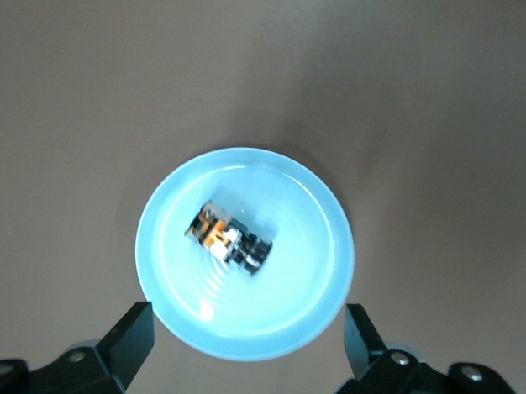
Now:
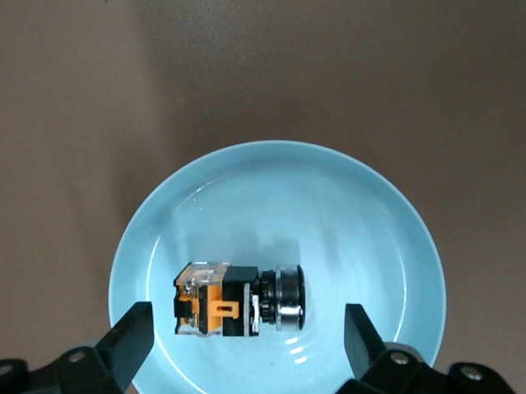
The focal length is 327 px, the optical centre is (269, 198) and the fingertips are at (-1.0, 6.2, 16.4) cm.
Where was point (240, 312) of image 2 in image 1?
[227, 245]
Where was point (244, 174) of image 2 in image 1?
[272, 172]
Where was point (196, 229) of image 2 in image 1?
[225, 185]
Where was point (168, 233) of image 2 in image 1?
[208, 177]
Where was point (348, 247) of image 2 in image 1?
[304, 249]
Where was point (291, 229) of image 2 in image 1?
[279, 219]
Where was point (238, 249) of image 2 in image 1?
[242, 211]
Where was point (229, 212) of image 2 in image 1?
[251, 188]
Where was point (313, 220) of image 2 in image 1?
[295, 222]
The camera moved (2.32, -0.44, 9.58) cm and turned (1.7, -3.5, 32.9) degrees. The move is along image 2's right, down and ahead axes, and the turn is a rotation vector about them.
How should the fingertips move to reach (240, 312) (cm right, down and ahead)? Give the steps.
Match in image 1: (227, 245)
Lens distortion: small
With the camera's turn undone = (227, 245) rotated by (-1.7, 3.5, -32.9) degrees = (281, 264)
Parallax in y = 264 - 312 = -48 px
Pixels from centre = 264 - 198 = 66 px
Depth = (focal length × move down - pixels from centre × move ahead) / parallax = (327 × (-0.44) - 66 × 9.58) / (-48) = (-143.88 - 632.28) / (-48) = -776.16 / (-48) = 16.2 cm
Right of the camera = (x - centre x) × depth / focal length = (240 - 269) × 16.2 / 327 = -1.4 cm
Down from the camera = (y - centre y) × depth / focal length = (312 - 198) × 16.2 / 327 = 5.6 cm
Offset = (right, down, depth) - fingertips = (-1.4, 5.6, 16.2) - (-1.0, 6.2, 16.4) = (-0.4, -0.6, -0.2) cm
Between the fingers? yes
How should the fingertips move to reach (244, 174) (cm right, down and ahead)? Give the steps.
Match in image 1: (272, 172)
Lens distortion: small
With the camera's turn undone = (272, 172) rotated by (-1.7, 3.5, -32.9) degrees = (279, 178)
Parallax in x = 279 - 244 = 35 px
Pixels from centre = 279 - 269 = 10 px
Depth = (focal length × move right - pixels from centre × move ahead) / parallax = (327 × 2.32 - 10 × 9.58) / 35 = (758.64 - 95.8) / 35 = 662.84 / 35 = 18.9 cm
Right of the camera = (x - centre x) × depth / focal length = (244 - 269) × 18.9 / 327 = -1.4 cm
Down from the camera = (y - centre y) × depth / focal length = (174 - 198) × 18.9 / 327 = -1.4 cm
Offset = (right, down, depth) - fingertips = (-1.4, -1.4, 18.9) - (-1.0, 6.2, 16.4) = (-0.4, -7.6, 2.5) cm
Between the fingers? no
